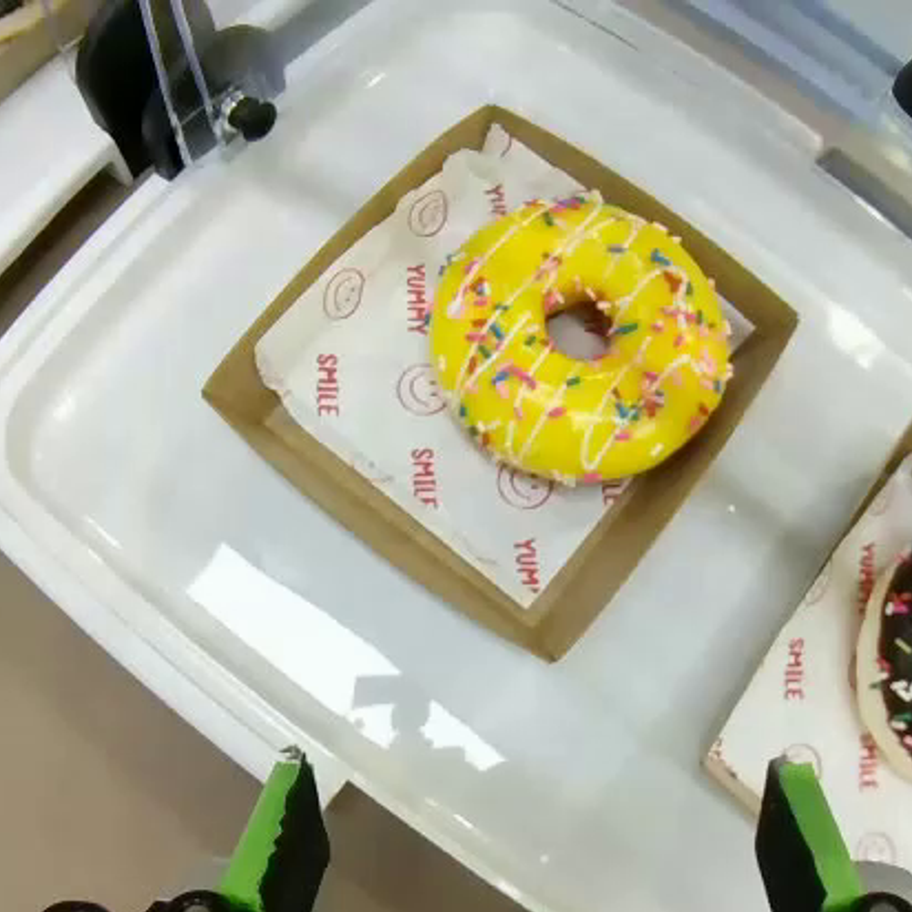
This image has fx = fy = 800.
Query: Planning a pinch grasp on the box at 547,629: how wide is it?
Result: 134 millimeters
